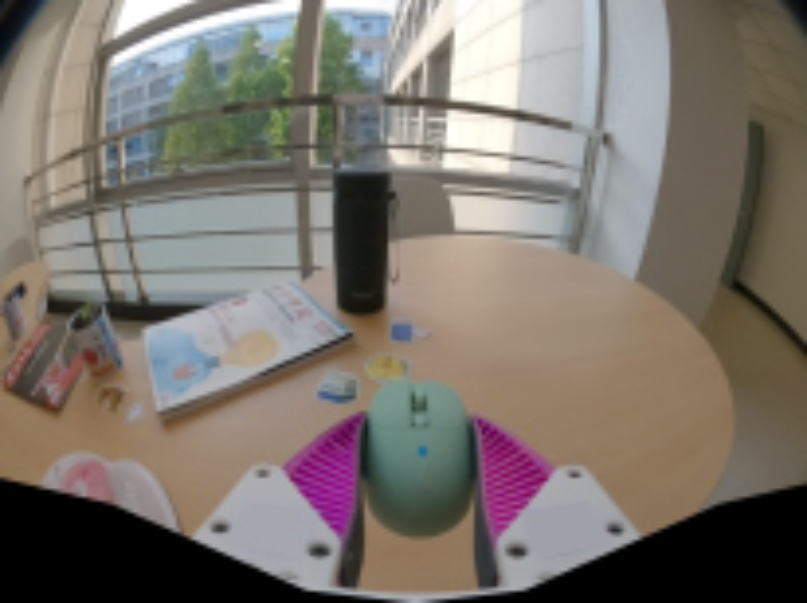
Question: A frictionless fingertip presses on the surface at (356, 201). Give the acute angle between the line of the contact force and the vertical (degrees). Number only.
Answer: 84

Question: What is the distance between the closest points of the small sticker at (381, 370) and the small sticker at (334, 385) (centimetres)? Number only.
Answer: 2.2

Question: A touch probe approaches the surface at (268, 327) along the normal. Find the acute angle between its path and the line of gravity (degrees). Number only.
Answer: 1

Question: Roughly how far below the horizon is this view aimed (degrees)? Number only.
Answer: 29

